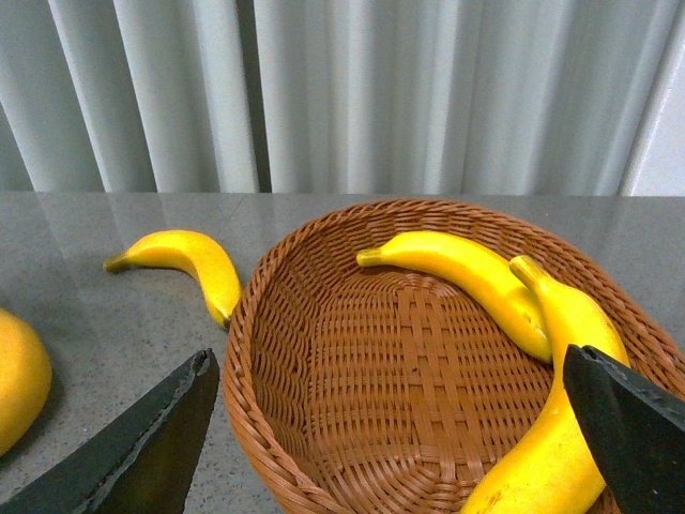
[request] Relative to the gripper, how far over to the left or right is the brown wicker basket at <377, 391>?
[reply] Looks like 0.6 in right.
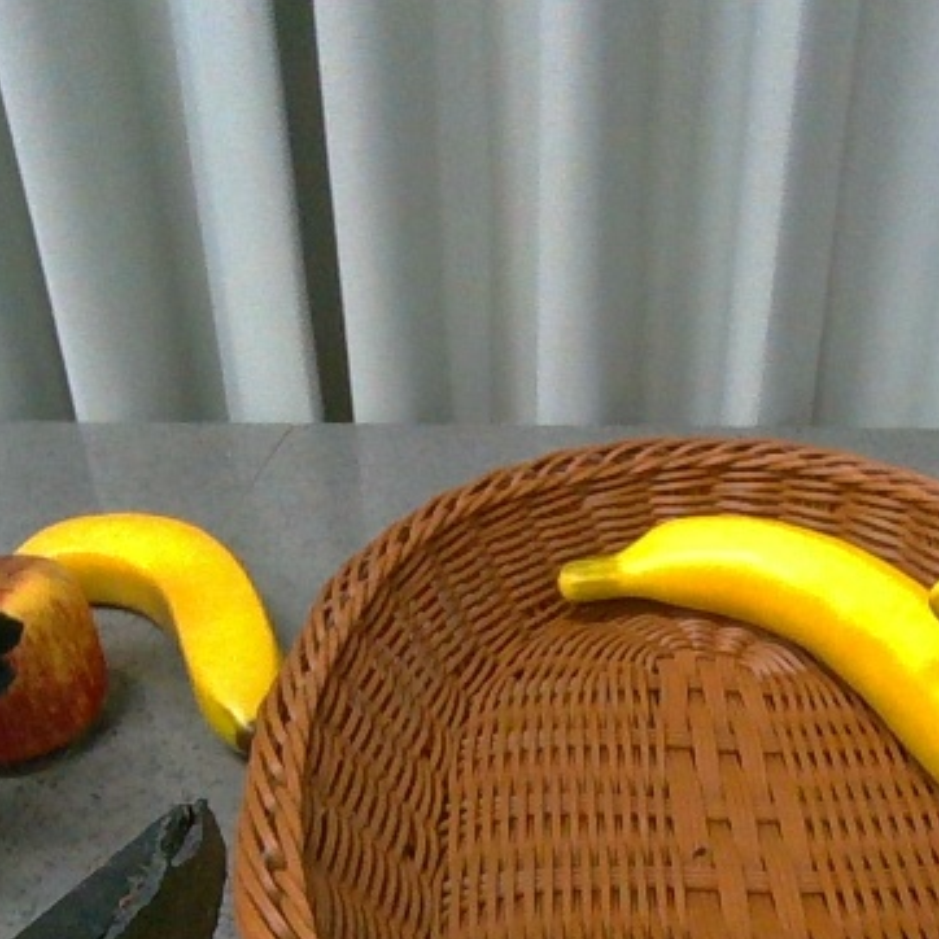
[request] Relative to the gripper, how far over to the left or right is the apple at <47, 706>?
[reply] Looks like 6.5 in left.
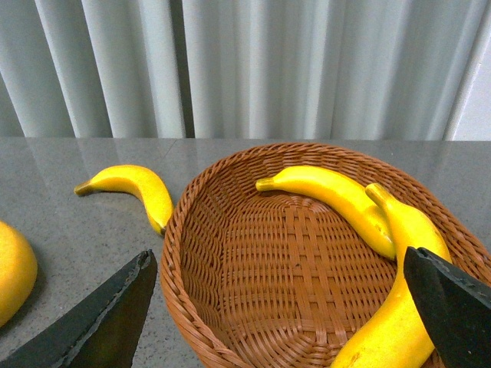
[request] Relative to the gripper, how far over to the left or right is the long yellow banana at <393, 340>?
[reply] Looks like 3.2 in right.
